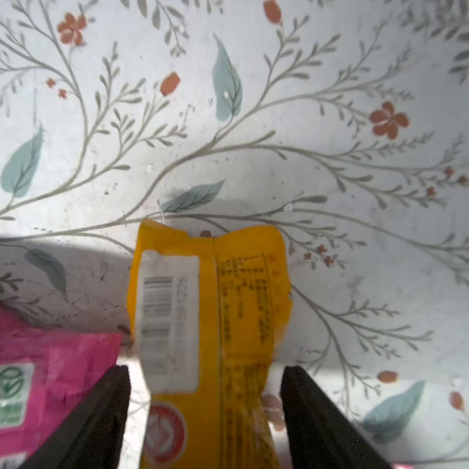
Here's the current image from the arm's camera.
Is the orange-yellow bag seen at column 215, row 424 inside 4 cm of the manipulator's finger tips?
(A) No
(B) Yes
B
